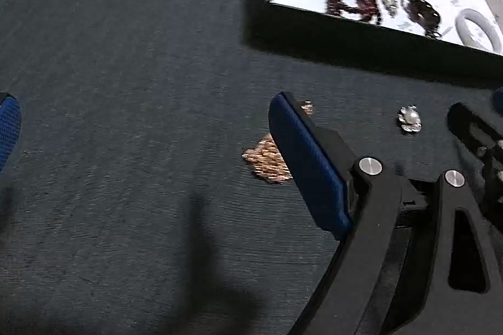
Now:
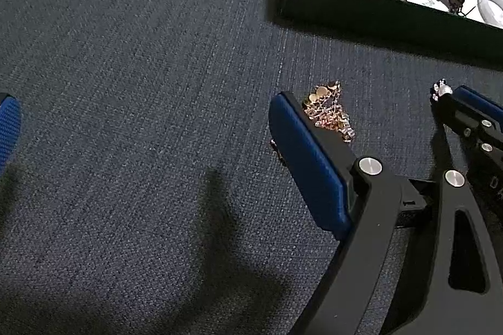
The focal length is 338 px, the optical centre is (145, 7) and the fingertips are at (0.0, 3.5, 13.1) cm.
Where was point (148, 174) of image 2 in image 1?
[129, 183]
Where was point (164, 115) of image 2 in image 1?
[145, 131]
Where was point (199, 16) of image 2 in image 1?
[179, 38]
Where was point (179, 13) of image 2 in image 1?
[160, 35]
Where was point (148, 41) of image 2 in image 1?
[131, 61]
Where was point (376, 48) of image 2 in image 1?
[349, 69]
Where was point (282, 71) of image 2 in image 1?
[255, 91]
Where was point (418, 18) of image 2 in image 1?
[391, 41]
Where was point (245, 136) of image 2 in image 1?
[220, 151]
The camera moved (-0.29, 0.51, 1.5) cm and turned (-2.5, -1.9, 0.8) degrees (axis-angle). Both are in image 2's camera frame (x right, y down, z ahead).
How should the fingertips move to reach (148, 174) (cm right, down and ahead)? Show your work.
Match in image 1: (129, 183)
Lens distortion: too large to triangulate
Depth ≈ 14.4 cm
Right of the camera ≈ 0.1 cm
Down from the camera ≈ 7.8 cm
From the fingertips = (right, down, depth) − fingertips = (0.1, 7.8, 14.4) − (0.0, 3.5, 13.1) = (0.1, 4.3, 1.3) cm
Would the fingertips close on that exact spot? no
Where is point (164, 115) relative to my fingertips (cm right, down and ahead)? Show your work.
Match in image 1: (145, 131)
Lens distortion: small
With the camera's turn undone = (145, 131) rotated by (2.5, 1.9, -0.8) degrees = (158, 115)
Disparity in x = 158 − 164 = -6 px, too small to triangulate
Depth ≈ 16.5 cm
Right of the camera ≈ 1.0 cm
Down from the camera ≈ 5.5 cm
From the fingertips = (right, down, depth) − fingertips = (1.0, 5.5, 16.5) − (0.0, 3.5, 13.1) = (1.0, 2.0, 3.4) cm
Would the fingertips close on that exact spot? no
